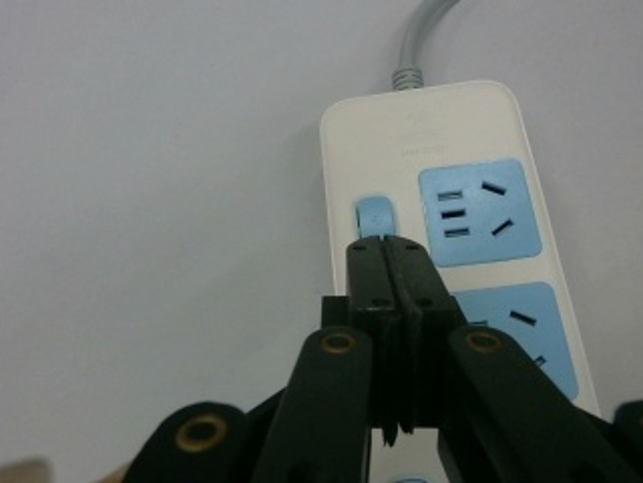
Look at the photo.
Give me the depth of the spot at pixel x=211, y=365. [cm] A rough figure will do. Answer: 16
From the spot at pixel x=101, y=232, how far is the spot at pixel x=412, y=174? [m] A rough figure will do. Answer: 0.13
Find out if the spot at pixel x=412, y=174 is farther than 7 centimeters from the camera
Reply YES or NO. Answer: YES
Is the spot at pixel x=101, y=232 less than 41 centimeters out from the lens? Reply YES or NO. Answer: YES
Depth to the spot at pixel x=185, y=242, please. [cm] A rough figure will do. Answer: 18
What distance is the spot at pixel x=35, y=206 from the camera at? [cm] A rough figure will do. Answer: 20
